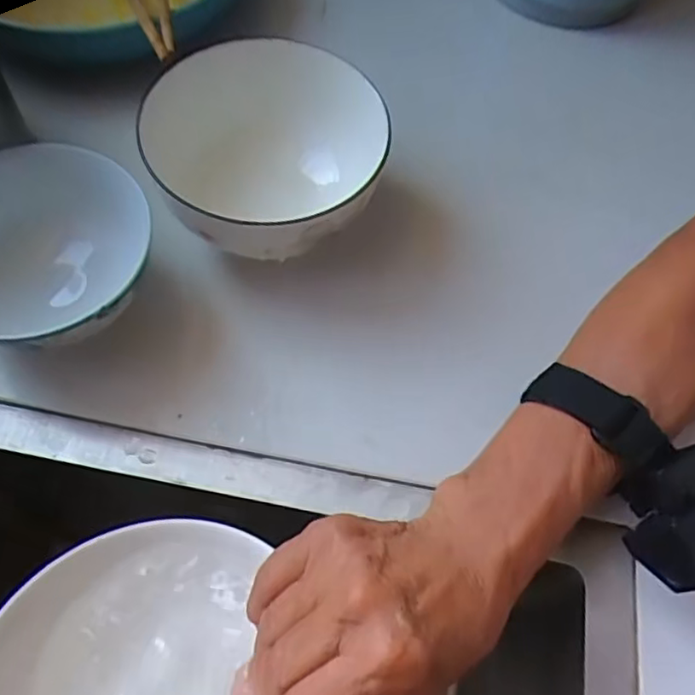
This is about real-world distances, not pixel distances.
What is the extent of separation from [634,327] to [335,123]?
201mm

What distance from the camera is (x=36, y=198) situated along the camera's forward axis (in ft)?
1.061

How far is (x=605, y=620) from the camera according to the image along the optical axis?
300mm

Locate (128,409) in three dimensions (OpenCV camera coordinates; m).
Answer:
(-0.116, 0.033, 0.332)

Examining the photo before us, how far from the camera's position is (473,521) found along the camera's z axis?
279 mm

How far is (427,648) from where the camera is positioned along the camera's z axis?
22.3 cm

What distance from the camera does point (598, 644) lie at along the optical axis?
29.7 centimetres

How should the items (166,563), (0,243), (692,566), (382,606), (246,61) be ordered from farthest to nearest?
(246,61), (0,243), (166,563), (692,566), (382,606)

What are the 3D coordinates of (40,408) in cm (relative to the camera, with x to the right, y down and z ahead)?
(-16.1, 3.2, 33.0)

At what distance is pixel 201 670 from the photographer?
0.900 feet

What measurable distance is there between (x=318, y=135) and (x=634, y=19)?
34.0 cm

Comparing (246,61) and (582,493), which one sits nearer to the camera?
(582,493)

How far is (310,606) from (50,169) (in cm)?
25.1

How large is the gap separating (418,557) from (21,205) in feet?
0.857

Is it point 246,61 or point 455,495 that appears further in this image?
point 246,61

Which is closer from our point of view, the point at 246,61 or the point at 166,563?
the point at 166,563

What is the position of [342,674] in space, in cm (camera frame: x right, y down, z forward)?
(-0.2, 11.6, 22.3)

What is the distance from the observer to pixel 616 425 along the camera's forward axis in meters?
0.291

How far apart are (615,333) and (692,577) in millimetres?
119

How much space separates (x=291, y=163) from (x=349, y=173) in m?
0.037

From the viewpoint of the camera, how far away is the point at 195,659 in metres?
0.276

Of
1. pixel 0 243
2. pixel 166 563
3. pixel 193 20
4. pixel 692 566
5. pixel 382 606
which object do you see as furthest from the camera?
pixel 193 20

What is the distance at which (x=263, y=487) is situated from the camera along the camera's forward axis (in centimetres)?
32.0
